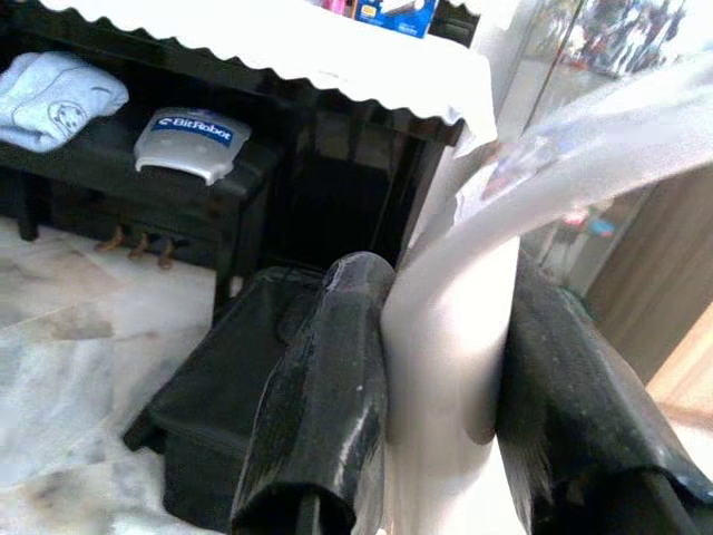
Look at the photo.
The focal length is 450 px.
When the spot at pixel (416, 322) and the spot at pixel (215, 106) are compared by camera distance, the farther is the spot at pixel (215, 106).
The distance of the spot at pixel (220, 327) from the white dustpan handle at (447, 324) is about 797 mm.
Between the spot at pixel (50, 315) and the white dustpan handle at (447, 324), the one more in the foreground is the white dustpan handle at (447, 324).
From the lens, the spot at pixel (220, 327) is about 804 mm away.
